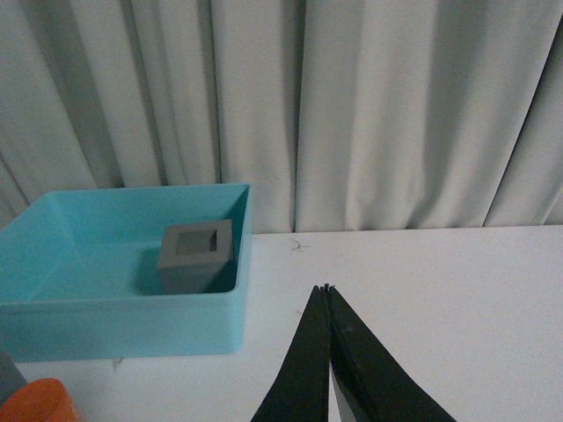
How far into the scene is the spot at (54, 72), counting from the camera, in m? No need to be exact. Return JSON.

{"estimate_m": 0.46}

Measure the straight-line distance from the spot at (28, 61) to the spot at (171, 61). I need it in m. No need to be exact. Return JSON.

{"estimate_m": 0.18}

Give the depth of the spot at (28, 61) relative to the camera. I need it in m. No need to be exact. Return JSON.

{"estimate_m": 0.43}

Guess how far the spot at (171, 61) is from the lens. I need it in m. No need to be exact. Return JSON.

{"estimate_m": 0.43}

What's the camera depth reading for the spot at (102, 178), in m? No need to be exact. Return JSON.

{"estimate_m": 0.55}

